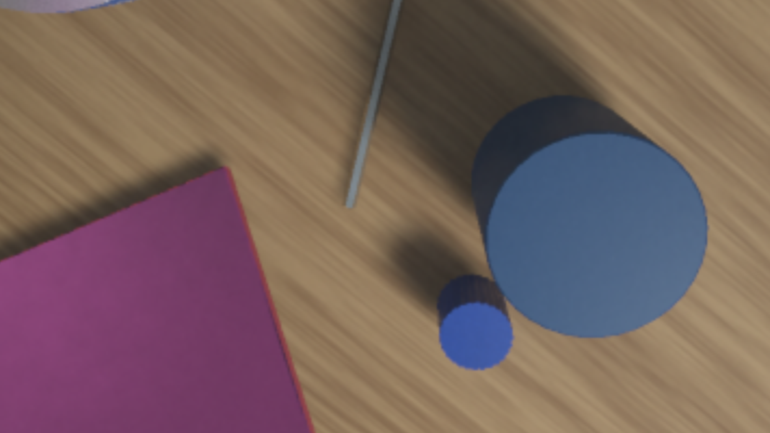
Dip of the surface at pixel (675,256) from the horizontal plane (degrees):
0
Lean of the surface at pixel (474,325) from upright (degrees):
90
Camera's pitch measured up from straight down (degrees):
17
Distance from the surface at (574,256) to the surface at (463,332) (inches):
1.7
